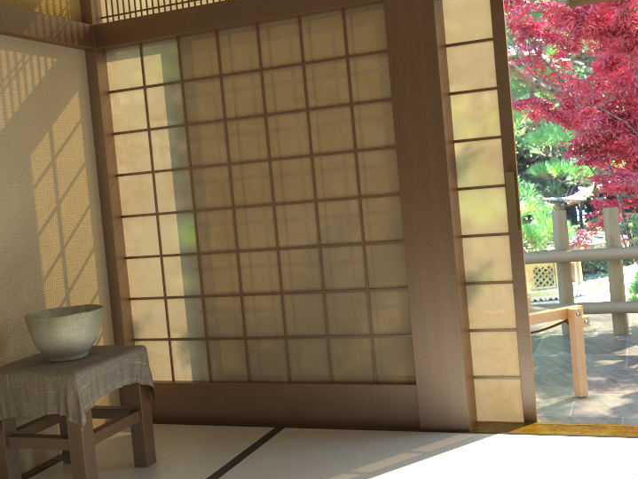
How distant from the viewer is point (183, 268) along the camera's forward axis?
15.3 ft

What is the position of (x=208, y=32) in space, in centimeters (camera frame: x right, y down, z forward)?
(-62, -117, 443)

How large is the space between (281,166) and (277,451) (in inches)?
59.6

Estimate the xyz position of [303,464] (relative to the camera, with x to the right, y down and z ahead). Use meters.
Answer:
(-0.07, 1.06, 3.76)

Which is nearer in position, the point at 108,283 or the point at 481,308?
the point at 481,308

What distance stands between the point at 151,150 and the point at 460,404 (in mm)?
2284

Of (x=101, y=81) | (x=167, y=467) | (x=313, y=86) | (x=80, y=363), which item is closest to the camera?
(x=80, y=363)

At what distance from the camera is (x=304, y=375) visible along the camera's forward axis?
4.43 m

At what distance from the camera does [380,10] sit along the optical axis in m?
4.05

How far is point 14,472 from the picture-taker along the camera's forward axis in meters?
3.74

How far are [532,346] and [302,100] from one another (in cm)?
305

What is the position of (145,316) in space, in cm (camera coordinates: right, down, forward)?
(-104, 46, 479)

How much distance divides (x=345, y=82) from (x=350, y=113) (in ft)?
0.55

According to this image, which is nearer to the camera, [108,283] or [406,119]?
[406,119]

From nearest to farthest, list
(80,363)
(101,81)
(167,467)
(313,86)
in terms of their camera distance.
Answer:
1. (80,363)
2. (167,467)
3. (313,86)
4. (101,81)

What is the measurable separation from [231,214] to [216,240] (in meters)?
0.18

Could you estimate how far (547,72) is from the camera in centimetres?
963

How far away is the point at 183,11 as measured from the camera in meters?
4.39

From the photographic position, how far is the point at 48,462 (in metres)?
4.21

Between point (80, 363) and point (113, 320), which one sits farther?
point (113, 320)

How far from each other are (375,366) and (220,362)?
37.5 inches

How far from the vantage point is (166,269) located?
4708 mm

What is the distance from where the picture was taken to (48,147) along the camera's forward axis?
4.34 metres
